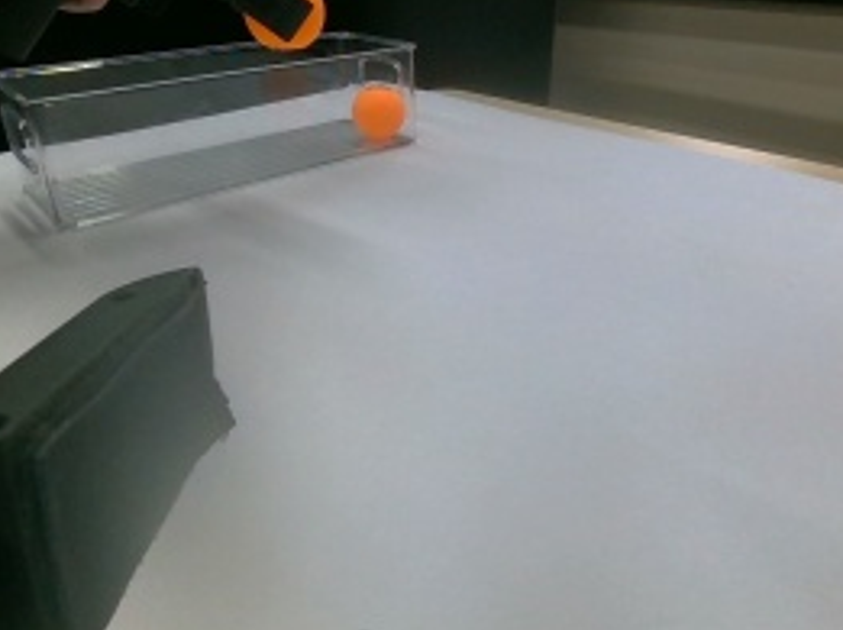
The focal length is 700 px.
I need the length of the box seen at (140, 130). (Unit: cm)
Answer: 24.9 cm, roughly.
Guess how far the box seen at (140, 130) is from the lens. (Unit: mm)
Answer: I'd say 389 mm.
